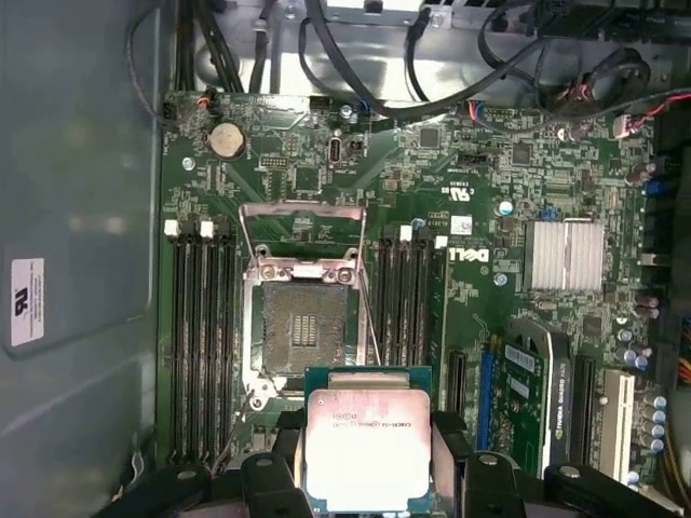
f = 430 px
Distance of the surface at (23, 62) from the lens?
approx. 5.8in

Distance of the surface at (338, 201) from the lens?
approx. 10.4in

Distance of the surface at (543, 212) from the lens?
approx. 10.5in

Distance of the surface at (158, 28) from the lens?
approx. 9.9in

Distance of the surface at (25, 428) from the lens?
approx. 6.1in

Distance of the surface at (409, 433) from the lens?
approx. 5.6in

